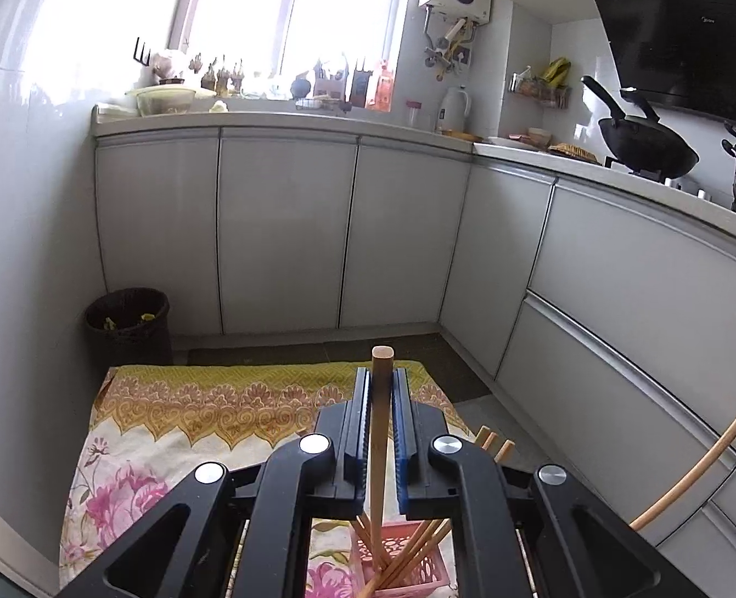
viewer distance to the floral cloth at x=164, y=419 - 17 in.
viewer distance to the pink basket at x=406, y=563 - 9 in.
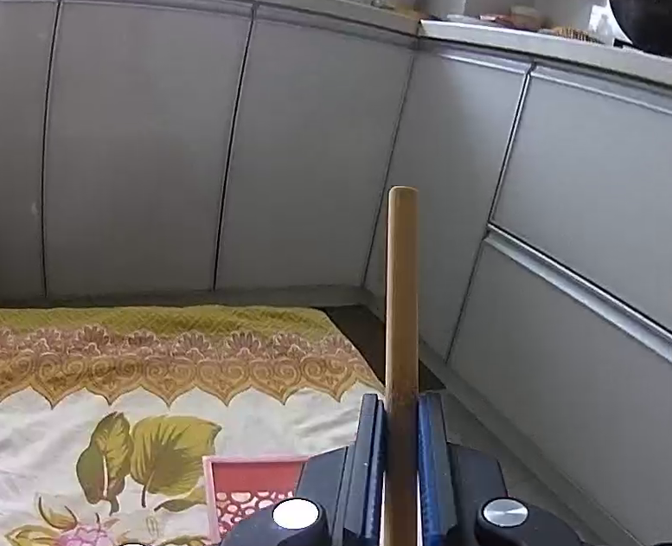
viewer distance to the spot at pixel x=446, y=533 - 3 in.
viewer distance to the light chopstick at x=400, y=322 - 5 in.
